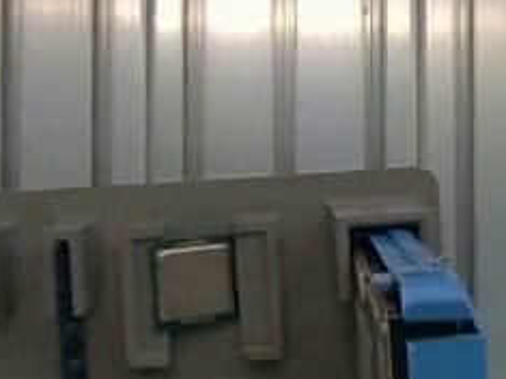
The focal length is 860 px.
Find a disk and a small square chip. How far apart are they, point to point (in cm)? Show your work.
Disk: at (420, 365), depth ≈ 21.7 cm
Small square chip: at (190, 276), depth ≈ 35.6 cm
Gap in the image plane ≈ 8.2 cm
Depth gap = 35.6 − 21.7 = 13.9 cm
Straight-line distance = √(gap in the image plane² + depth gap²) = √(8.2² + 13.9²) = 16.1 cm
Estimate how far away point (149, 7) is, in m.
0.379
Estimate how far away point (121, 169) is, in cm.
37.4
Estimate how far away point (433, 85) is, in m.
0.380
